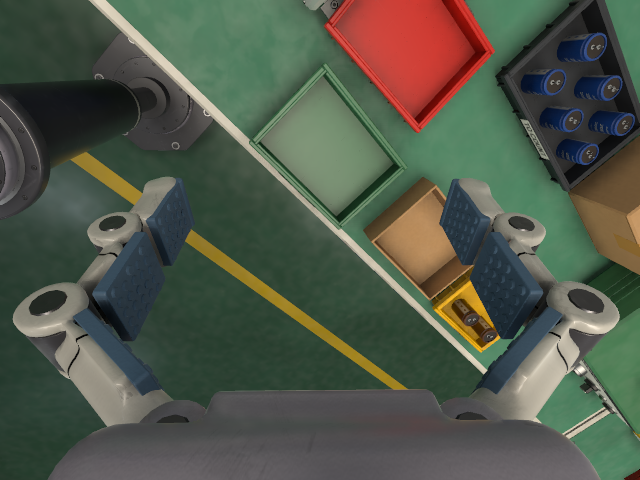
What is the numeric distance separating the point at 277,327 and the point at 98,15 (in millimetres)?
1391

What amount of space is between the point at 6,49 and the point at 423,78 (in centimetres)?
127.1

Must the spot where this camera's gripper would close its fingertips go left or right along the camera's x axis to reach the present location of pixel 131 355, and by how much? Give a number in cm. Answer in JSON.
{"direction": "left", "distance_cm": 4.0}

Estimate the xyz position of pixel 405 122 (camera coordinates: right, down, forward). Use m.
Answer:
(0.132, -0.182, 0.513)

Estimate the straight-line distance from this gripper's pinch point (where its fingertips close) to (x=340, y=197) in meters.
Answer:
0.421

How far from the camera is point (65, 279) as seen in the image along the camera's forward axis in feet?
4.496

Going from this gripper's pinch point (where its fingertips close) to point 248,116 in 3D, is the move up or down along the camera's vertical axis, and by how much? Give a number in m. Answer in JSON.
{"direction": "up", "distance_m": 0.161}

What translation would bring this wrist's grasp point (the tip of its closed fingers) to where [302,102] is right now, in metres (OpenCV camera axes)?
(-0.024, -0.182, 0.340)

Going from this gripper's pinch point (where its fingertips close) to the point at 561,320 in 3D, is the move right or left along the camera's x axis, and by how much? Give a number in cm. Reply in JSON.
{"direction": "right", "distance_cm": 6.1}

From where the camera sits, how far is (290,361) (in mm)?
1803

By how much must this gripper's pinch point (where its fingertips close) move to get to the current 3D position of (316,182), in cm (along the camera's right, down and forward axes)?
(-0.5, -7.6, 39.7)

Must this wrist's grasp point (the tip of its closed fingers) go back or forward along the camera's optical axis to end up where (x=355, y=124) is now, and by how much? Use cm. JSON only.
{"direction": "forward", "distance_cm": 36.7}

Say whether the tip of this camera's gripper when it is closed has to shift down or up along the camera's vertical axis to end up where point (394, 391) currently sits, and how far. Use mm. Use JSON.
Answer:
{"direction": "down", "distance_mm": 42}

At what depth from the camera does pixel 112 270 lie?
0.091 metres

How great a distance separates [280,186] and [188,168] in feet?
1.166

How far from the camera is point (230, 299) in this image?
155.7 cm

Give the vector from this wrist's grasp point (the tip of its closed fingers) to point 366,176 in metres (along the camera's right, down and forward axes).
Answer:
(0.077, -0.088, 0.408)

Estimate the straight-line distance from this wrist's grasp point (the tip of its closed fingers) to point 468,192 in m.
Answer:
0.058

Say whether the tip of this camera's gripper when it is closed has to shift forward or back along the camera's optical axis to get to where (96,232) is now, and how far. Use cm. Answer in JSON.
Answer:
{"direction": "back", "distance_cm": 3.7}

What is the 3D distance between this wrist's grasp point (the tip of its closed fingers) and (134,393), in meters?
0.093
